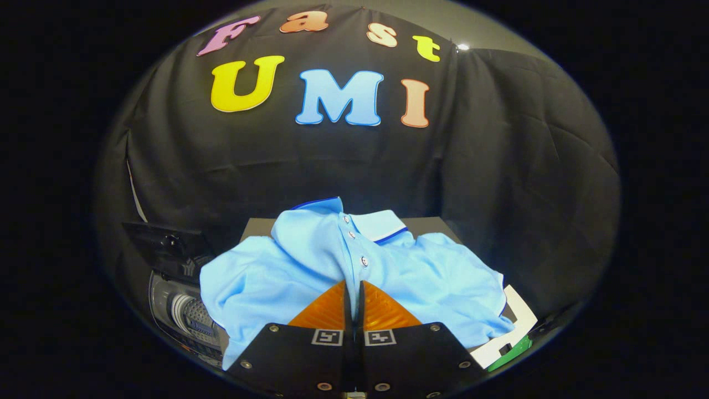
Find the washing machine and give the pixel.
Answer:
(185,316)

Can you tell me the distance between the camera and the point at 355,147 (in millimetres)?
753

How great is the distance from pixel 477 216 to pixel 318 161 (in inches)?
31.78

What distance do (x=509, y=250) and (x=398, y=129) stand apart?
858 millimetres

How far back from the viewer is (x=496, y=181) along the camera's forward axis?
2.163 ft

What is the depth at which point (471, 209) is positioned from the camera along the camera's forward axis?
0.776 meters

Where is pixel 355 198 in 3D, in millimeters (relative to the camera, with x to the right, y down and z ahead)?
(-14, -47, 885)

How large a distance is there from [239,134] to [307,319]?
791 mm

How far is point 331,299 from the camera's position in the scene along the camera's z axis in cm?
11.2

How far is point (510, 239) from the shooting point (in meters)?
0.617

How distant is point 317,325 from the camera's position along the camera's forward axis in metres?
0.079

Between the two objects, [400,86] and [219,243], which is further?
[219,243]

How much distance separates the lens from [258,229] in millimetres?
267

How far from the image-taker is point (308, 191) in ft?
2.637

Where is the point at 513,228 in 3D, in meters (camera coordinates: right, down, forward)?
(0.720, 0.115, 0.606)

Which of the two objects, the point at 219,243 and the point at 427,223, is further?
the point at 219,243

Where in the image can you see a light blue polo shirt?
(311, 261)

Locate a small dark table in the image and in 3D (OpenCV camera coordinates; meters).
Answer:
(259, 225), at (-0.168, 0.037, 0.274)

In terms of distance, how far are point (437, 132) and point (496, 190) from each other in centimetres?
44.6

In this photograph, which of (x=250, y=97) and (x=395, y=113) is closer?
(x=250, y=97)
